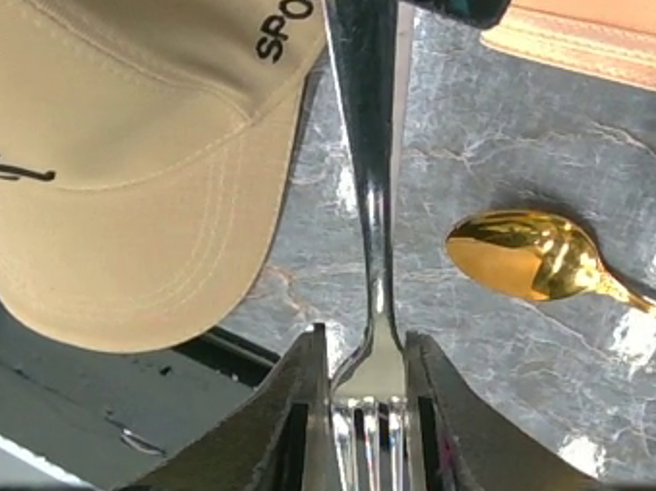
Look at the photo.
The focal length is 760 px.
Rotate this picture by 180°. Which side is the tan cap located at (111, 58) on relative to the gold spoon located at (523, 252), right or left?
right
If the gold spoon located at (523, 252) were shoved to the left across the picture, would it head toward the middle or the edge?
the middle
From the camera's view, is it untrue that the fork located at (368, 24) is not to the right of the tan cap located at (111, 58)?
yes
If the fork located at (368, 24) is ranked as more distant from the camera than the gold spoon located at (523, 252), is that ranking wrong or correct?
wrong
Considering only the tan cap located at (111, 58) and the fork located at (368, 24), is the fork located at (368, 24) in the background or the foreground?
the foreground
